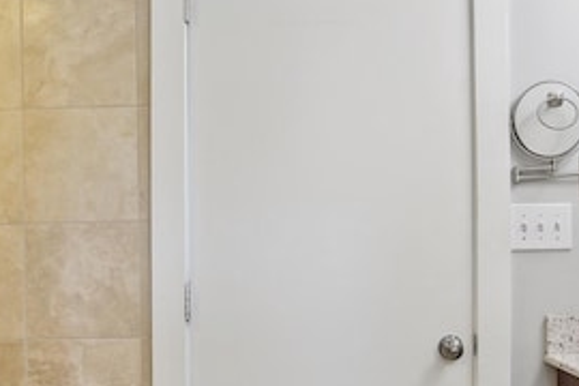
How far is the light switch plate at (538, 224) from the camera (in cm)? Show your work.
Edge pixels: (510, 227), (573, 227)
True size ≈ 17.3 cm
Size in pixels = 573 − 510 = 63 px
Focal length ≈ 580 px
Depth = focal length × true size / size in pixels = 580 × 17.3 / 63 = 159.3 cm
